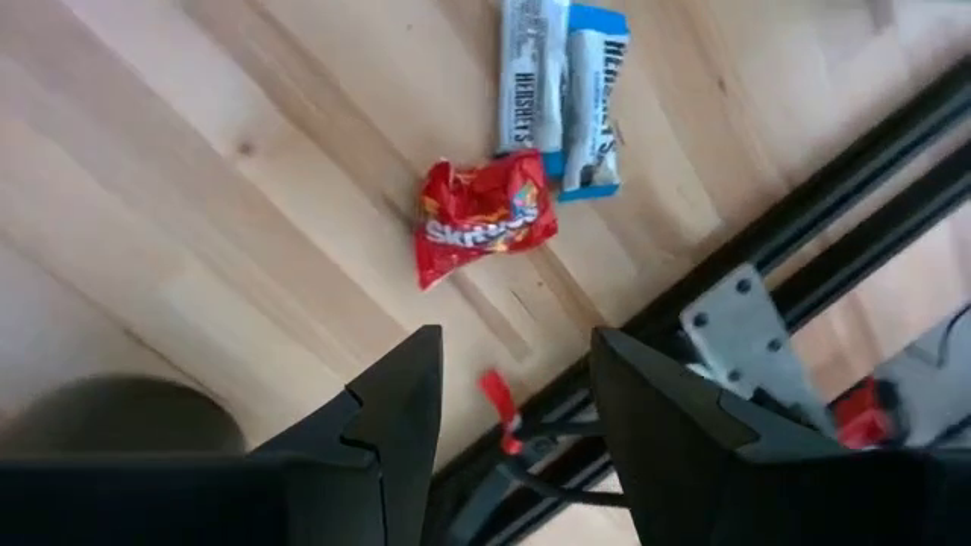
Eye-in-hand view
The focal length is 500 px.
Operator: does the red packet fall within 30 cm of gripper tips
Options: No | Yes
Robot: Yes
